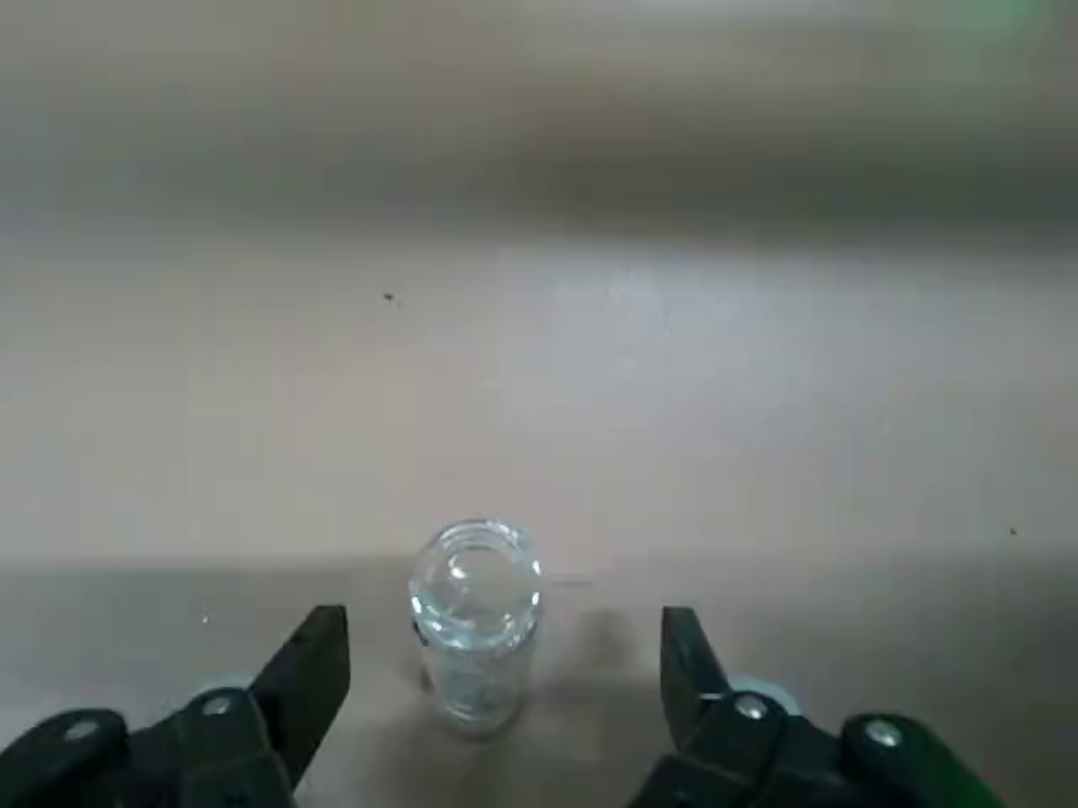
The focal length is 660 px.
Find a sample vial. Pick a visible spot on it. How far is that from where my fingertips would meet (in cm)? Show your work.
Where the fingertips would meet: at (507, 625), depth ≈ 15.6 cm
Sample vial: at (480, 632), depth ≈ 13.3 cm
Ahead = object depth - fingertip depth = 13.3 - 15.6 = -2.3 cm
Right of the fingertips ≈ -0.4 cm
Down from the fingertips ≈ -0.6 cm
Total distance = √(ahead² + right² + down²) = √((-2.3)² + (-0.4)² + (-0.6)²) = 2.4 cm
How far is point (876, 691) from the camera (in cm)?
18.0
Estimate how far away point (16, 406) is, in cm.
21.4
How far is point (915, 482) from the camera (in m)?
0.219
